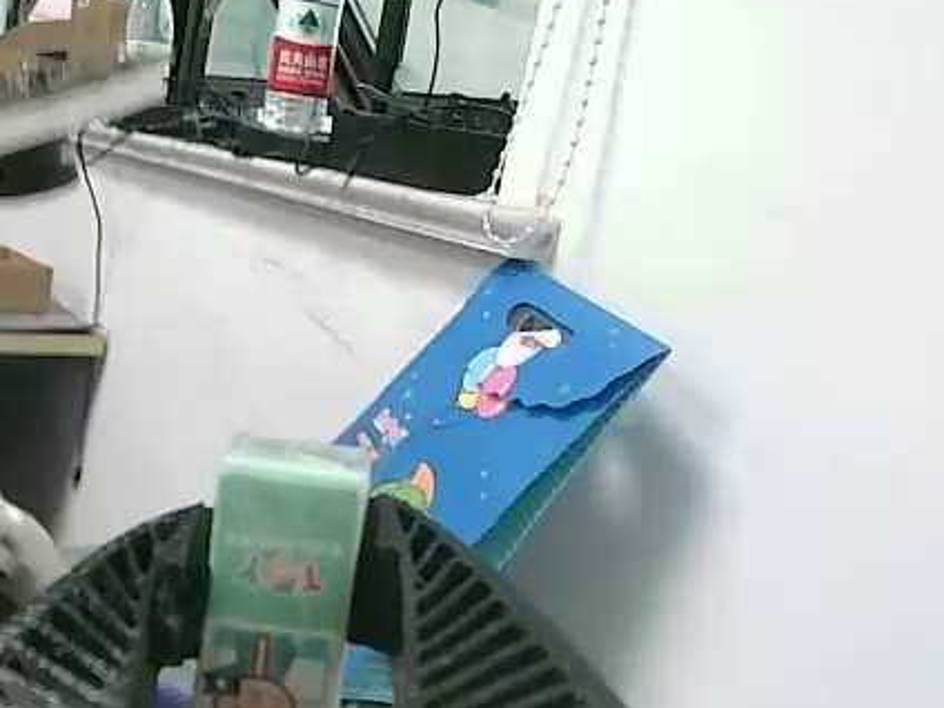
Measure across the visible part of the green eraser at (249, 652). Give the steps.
Physical span ≈ 1.7 cm
Edge pixels: (200, 647), (342, 664)
Span in pixels = √((342 − 200)² + (664 − 647)²) = 143 px
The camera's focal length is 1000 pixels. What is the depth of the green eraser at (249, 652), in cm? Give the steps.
Depth = focal length × physical span / span in pixels = 1000 × 1.7 / 143 = 11.9 cm
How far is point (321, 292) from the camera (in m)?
0.901
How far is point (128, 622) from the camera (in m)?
0.102
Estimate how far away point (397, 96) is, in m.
1.096
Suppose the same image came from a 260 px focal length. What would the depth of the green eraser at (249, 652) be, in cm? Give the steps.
Depth = focal length × physical span / span in pixels = 260 × 1.7 / 143 = 3.1 cm
